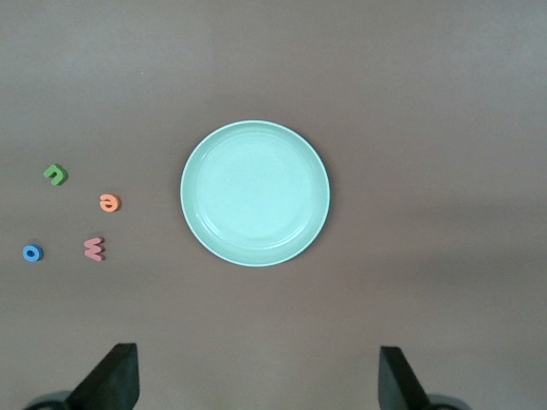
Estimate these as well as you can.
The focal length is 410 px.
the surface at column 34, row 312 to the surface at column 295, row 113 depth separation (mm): 97
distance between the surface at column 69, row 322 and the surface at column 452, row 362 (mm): 588
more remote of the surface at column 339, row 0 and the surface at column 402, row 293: surface at column 402, row 293
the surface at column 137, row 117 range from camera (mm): 555
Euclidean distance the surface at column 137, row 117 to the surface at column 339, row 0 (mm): 302
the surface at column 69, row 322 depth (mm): 635
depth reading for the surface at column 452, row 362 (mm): 605
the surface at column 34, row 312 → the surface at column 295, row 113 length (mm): 496
